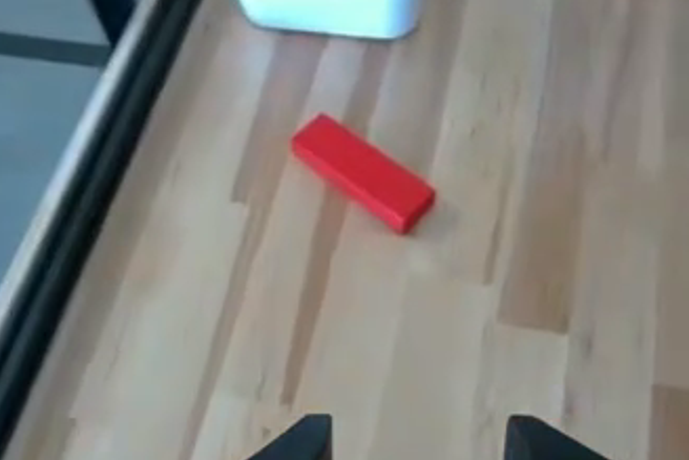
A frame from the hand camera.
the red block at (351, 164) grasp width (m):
0.032
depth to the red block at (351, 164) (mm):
398
